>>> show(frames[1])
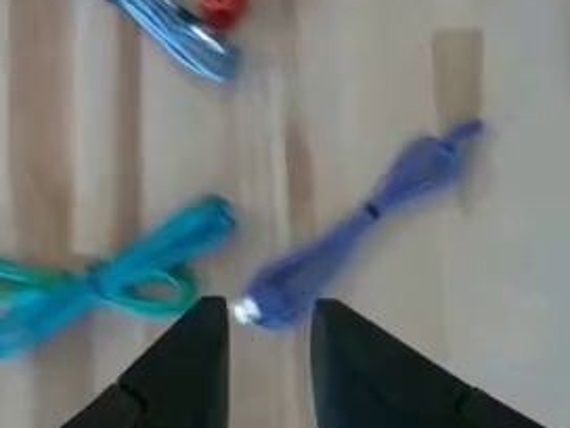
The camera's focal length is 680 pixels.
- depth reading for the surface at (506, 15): 44.2 cm.
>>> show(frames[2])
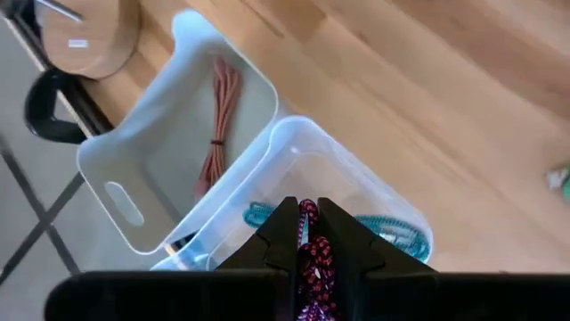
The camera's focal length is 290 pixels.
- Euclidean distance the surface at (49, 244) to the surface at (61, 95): 178.8 cm.
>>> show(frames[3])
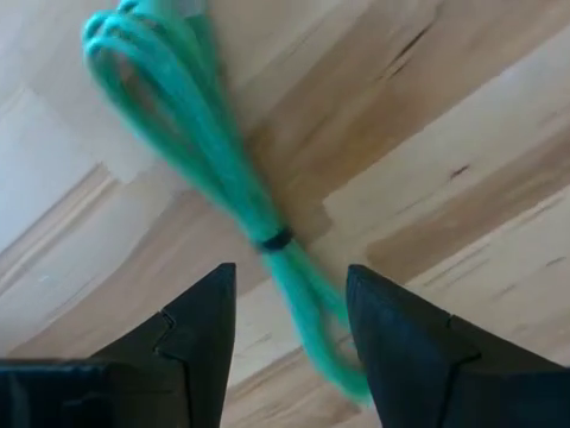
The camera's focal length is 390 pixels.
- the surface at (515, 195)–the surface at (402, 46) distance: 6.1 cm.
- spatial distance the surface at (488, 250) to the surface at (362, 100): 6.8 cm.
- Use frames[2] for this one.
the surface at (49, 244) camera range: 168.1 cm.
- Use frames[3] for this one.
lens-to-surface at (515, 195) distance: 12.9 cm.
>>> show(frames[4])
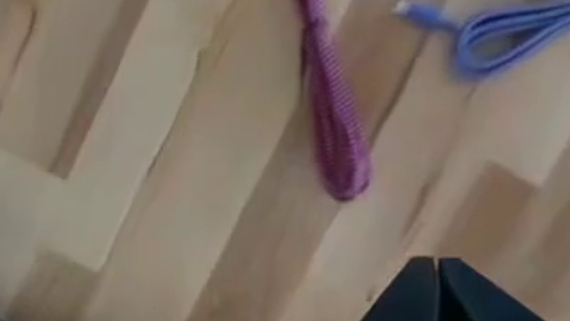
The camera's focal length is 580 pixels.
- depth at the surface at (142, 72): 31.1 cm.
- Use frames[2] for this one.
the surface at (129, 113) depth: 29.7 cm.
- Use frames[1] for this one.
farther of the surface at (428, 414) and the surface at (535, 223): The surface at (535, 223).
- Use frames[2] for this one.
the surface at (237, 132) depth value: 31.2 cm.
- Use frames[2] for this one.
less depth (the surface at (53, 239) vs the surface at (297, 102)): The surface at (297, 102).
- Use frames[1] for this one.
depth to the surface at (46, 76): 42.2 cm.
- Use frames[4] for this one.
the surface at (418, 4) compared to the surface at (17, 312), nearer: The surface at (418, 4).
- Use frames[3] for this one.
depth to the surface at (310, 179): 12.5 cm.
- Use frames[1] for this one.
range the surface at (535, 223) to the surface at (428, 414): 37.6 cm.
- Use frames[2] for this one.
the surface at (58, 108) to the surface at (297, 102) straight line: 34.4 cm.
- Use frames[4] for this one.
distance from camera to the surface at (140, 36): 30.8 cm.
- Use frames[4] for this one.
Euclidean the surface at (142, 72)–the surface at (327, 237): 12.6 cm.
